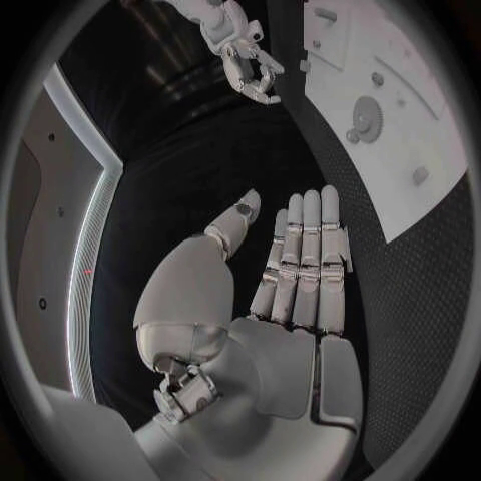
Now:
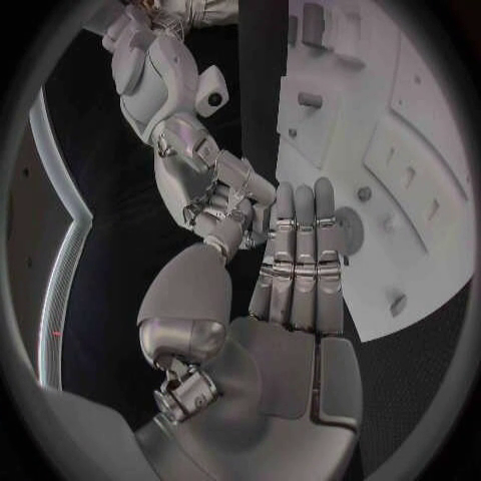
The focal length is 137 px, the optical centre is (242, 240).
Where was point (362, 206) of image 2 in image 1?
[377, 92]
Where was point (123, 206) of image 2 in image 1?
[153, 150]
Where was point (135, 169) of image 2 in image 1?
[163, 113]
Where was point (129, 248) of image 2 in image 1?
[161, 183]
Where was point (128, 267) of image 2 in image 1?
[160, 199]
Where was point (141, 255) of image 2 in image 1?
[172, 187]
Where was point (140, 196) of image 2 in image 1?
[170, 138]
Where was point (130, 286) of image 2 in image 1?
[162, 215]
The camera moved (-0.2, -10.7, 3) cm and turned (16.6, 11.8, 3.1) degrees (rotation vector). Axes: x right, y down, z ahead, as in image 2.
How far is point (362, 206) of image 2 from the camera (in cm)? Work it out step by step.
Match in image 1: (377, 92)
Lens distortion: too large to triangulate
Depth ≈ 14.0 cm
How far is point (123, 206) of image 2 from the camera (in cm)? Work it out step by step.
Match in image 1: (153, 150)
Lens distortion: too large to triangulate
Depth ≈ 108.8 cm
